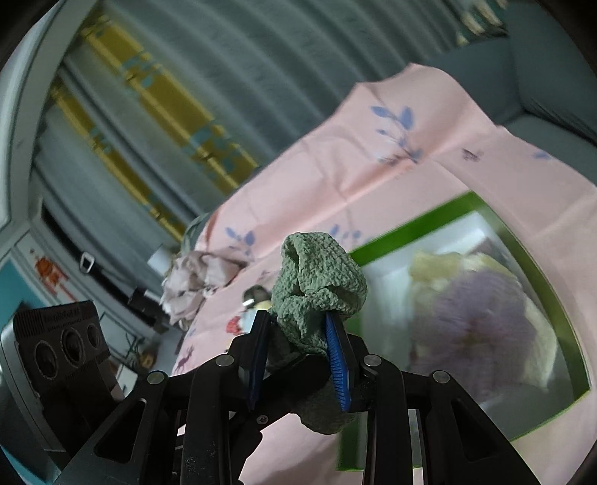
[request] Can you see whether the green cloth @ (318, 285) or the spot at (239, 310) is farther from the camera?
(A) the green cloth @ (318, 285)
(B) the spot at (239, 310)
[reply] (B) the spot at (239, 310)
[request] Which is at a greater distance from the camera, the box @ (431, 217) or the crumpled pale cloth @ (196, 281)?
(A) the crumpled pale cloth
(B) the box
[reply] (A) the crumpled pale cloth
[request] Camera distance of the spot at (285, 442)?
(A) 0.133 m
(B) 0.210 m
(C) 0.332 m
[reply] (B) 0.210 m
[request] How far is the spot at (378, 183) from where the picture was taken?
(A) 0.062 m
(B) 0.261 m
(C) 0.535 m
(D) 0.127 m
[reply] (C) 0.535 m
[request] How far is the spot at (138, 291) from where the picture was taken?
(A) 0.713 m
(B) 1.716 m
(C) 0.460 m
(D) 1.106 m
[reply] (D) 1.106 m
[request] Camera-to-spot at (430, 279) range?
(A) 0.708 m
(B) 0.219 m
(C) 0.393 m
(D) 1.275 m
[reply] (B) 0.219 m
[request] What's the camera depth reading for the spot at (454, 93)?
(A) 0.581 m
(B) 0.413 m
[reply] (B) 0.413 m
[request] How far away does the spot at (153, 387) sit from the point where this was shot?
(A) 0.031 m
(B) 0.051 m
[reply] (B) 0.051 m
